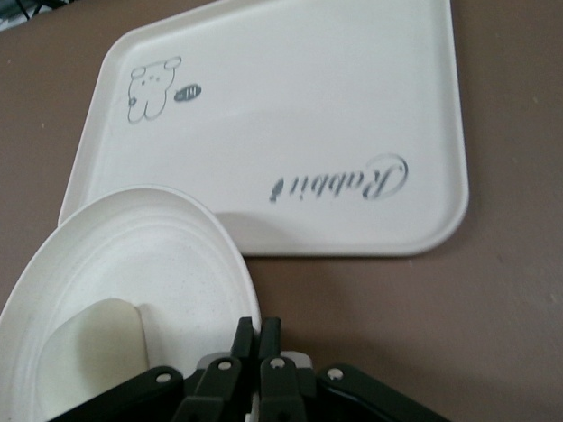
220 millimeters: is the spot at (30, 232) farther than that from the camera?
yes

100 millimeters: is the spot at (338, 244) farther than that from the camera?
yes

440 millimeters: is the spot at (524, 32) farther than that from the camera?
no

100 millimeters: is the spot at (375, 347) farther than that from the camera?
yes

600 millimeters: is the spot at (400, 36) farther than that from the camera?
no

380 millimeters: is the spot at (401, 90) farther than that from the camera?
no

